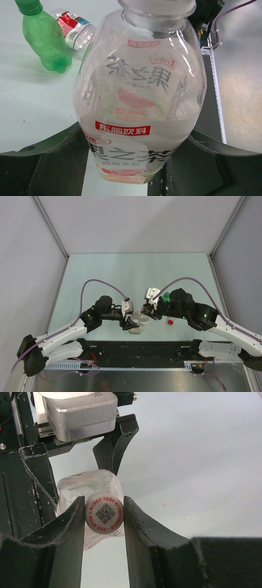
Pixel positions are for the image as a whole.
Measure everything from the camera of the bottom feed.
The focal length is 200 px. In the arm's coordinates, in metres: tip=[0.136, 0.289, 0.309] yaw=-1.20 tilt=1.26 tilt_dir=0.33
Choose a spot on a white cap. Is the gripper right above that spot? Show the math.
White cap: at (103, 514)
Where the gripper would land: (104, 500)
Error right in the image ≈ -0.001 m
Error up in the image ≈ -0.013 m
Image right, in the arm's axes = (cos(yaw), sin(yaw)) = (cos(-1.20), sin(-1.20)) = (0.362, -0.932)
Image up, in the arm's axes = (-sin(yaw), cos(yaw)) = (0.932, 0.362)
Move = error right · image right + error up · image up = -0.001 · (0.362, -0.932) + (-0.013) · (0.932, 0.362) = (-0.012, -0.004) m
Target = tip + move = (0.136, 0.289) + (-0.012, -0.004) = (0.124, 0.285) m
Distance to move = √((-0.012)² + (-0.004)²) = 0.013 m
Lined up (within 0.02 m)? 0.013 < 0.02, so yes
